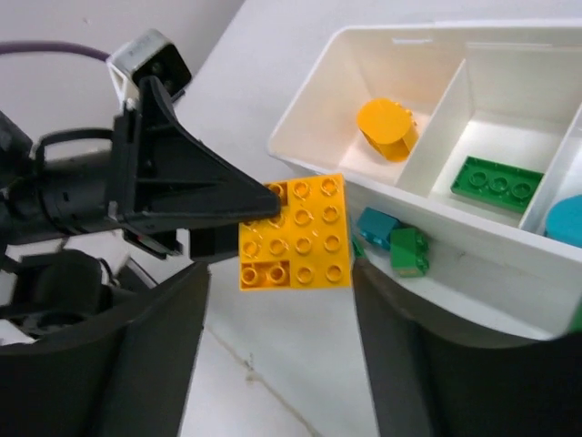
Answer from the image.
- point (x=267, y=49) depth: 55.0 centimeters
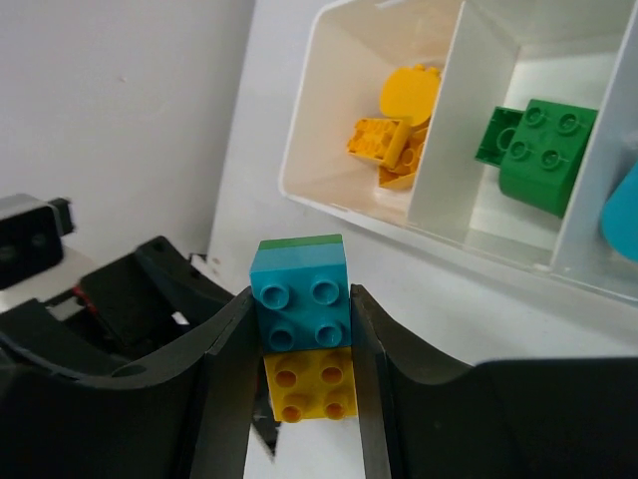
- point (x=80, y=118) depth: 60.1 centimeters
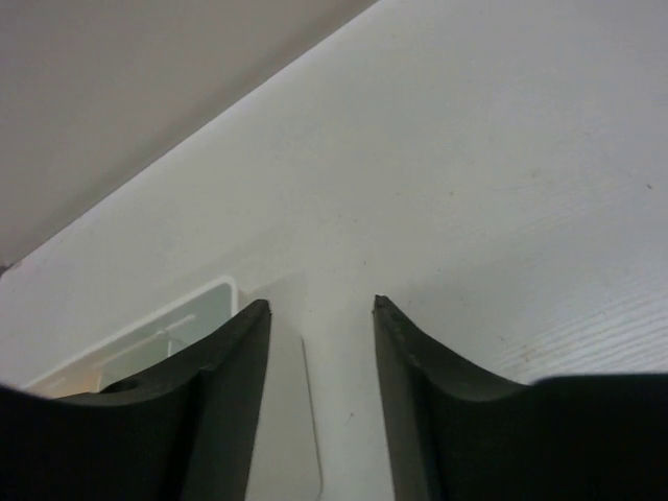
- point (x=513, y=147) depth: 31.1 centimeters
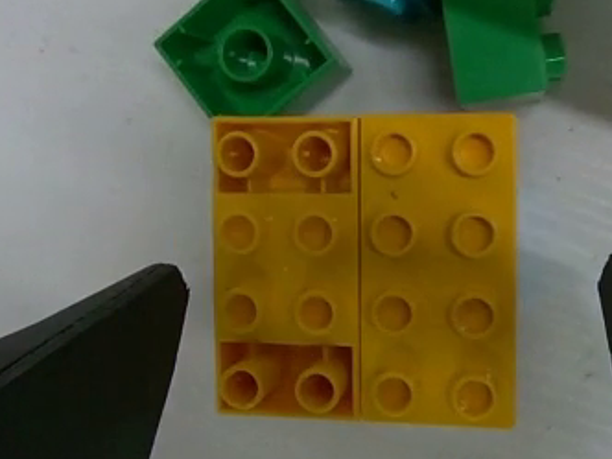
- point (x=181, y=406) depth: 20.6 centimeters
